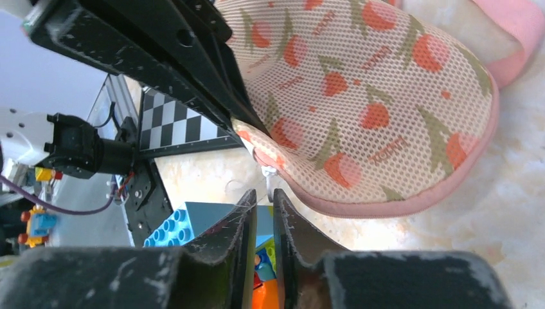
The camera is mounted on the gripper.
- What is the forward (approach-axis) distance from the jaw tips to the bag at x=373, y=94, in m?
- I'd say 0.068 m.
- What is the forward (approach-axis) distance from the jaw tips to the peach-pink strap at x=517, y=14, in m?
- I'd say 0.115 m.
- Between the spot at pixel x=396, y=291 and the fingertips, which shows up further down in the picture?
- The spot at pixel x=396, y=291 is further down in the picture.
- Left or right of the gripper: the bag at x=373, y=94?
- Right.
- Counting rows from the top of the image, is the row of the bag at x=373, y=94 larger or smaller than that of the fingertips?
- The row number is smaller for the bag at x=373, y=94.
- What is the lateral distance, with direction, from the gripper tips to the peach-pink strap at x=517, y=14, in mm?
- Roughly 173 mm to the right for the peach-pink strap at x=517, y=14.
